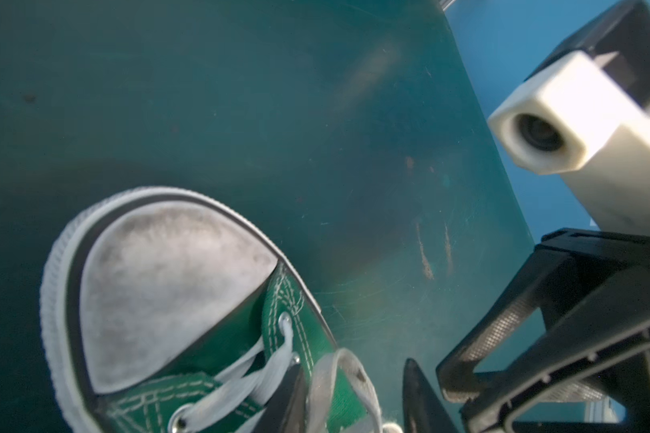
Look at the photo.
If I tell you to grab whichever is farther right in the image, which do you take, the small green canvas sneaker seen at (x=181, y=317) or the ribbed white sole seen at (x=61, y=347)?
the small green canvas sneaker
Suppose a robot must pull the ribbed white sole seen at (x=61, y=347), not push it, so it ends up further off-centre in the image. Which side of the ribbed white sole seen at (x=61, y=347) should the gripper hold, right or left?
left
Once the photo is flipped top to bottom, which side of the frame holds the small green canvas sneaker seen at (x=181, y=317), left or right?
left
